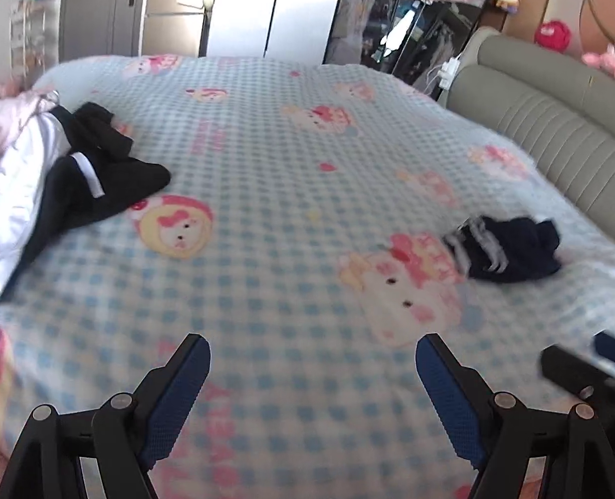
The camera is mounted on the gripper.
Query: At what distance from the camera does the surface at (441, 178) appear?
Result: 26.0 inches
Query: The surface at (69, 250): less than 20 inches from camera? Write 1 for yes and 0 for no.
Result: 1
Query: Depth reading at the surface at (558, 340)?
Result: 12.2 inches
Query: how far away is the surface at (382, 80) from the camera in this shot
Result: 41.5 inches
Query: the surface at (237, 39) further than 45 inches from cam
Write 1 for yes and 0 for no.
Result: 1
Query: is the surface at (265, 411) behind the surface at (467, 243) depth-wise
Write 1 for yes and 0 for no.
Result: 0
Query: Tell me how far it is between the surface at (558, 340) and the surface at (382, 80).
Result: 42.8 inches
